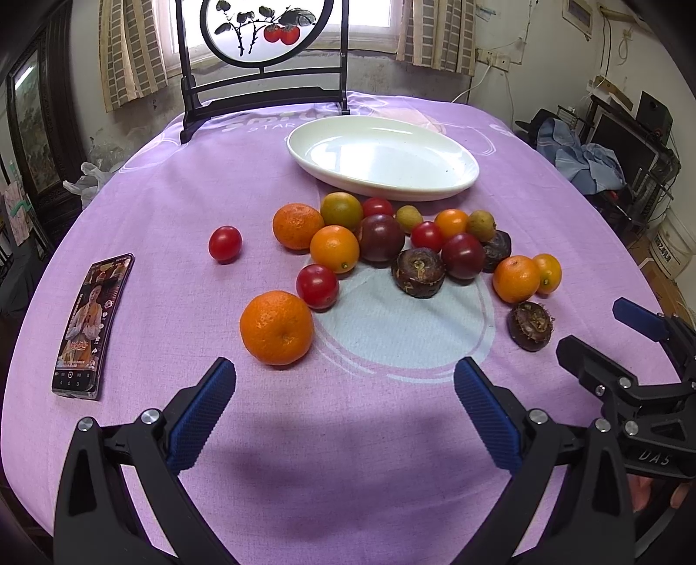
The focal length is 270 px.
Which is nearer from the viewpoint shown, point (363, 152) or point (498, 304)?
point (498, 304)

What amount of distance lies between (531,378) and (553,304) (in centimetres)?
8.8

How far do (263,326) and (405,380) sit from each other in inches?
3.66

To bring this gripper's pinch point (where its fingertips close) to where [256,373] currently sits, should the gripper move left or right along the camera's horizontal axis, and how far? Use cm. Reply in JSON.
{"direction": "left", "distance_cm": 5.6}

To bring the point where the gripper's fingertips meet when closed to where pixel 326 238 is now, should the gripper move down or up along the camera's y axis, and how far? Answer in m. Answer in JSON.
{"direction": "up", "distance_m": 0.070}

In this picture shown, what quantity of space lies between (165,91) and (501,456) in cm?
145.0

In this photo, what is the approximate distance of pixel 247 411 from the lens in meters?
0.144

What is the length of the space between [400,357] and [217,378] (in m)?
0.116

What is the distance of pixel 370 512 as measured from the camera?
0.355 feet

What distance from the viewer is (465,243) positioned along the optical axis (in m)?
0.193

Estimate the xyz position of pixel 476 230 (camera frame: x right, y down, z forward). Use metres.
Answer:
(0.110, -0.046, 0.199)

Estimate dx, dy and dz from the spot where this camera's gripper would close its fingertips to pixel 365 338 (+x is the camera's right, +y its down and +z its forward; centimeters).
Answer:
(1.5, 0.1, 4.7)

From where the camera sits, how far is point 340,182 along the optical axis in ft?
0.807

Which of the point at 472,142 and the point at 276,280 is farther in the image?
the point at 472,142

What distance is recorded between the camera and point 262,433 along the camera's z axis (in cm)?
13.6

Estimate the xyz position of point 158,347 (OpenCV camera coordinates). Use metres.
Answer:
(-0.142, 0.047, 0.165)

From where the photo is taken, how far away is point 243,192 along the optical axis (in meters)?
0.284

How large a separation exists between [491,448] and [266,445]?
4.76 inches

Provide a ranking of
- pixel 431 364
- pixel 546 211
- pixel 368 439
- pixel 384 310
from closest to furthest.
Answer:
1. pixel 368 439
2. pixel 431 364
3. pixel 384 310
4. pixel 546 211

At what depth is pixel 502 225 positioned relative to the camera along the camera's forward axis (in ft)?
0.869

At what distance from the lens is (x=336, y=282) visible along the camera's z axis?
0.183 meters

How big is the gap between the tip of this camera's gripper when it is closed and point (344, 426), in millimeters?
49

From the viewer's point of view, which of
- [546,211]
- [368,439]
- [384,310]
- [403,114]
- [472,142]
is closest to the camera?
[368,439]

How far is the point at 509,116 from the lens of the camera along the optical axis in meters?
0.975

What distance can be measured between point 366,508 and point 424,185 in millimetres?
321

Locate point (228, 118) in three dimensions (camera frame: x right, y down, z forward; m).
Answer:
(-0.260, -0.378, 0.478)
